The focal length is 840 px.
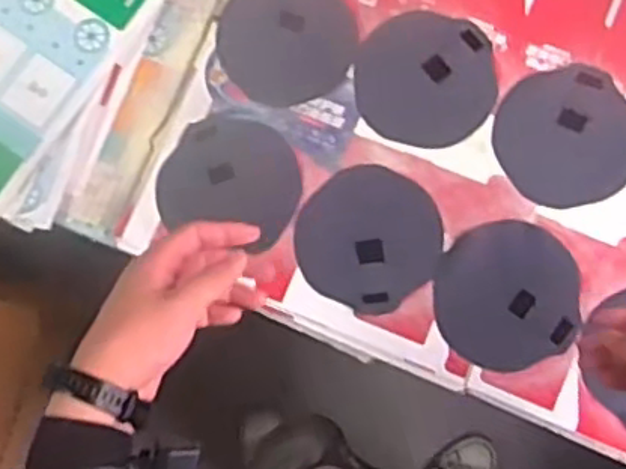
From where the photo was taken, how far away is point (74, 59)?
939mm

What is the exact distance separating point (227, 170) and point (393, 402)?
88.9cm

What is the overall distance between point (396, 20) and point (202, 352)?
35.89 inches

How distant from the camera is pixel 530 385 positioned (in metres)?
0.817

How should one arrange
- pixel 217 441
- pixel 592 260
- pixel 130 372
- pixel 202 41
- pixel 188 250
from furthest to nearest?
pixel 217 441, pixel 202 41, pixel 592 260, pixel 188 250, pixel 130 372

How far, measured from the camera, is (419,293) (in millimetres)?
868

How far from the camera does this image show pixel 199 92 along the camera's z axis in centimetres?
92.9

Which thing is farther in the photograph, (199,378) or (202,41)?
(199,378)

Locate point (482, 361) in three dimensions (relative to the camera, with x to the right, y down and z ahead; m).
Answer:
(0.172, 0.130, 0.851)

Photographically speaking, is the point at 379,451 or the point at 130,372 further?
the point at 379,451

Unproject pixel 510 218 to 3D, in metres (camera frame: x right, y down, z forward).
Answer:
(0.207, -0.017, 0.874)

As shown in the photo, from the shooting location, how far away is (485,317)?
85.5cm

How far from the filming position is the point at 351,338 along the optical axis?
86.6 centimetres

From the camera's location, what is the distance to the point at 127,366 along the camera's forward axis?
538mm

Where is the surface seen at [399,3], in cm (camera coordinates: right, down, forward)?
(9.4, -25.1, 91.3)

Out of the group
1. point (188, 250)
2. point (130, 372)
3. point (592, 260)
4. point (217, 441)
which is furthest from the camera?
point (217, 441)

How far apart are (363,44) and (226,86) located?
6.15 inches

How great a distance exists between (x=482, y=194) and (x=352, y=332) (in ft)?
0.654

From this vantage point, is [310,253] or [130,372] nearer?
[130,372]

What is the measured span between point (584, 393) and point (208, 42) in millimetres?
548

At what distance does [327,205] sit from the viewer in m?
0.887

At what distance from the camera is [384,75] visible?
90.4 centimetres

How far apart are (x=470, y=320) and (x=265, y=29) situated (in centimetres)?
38.7
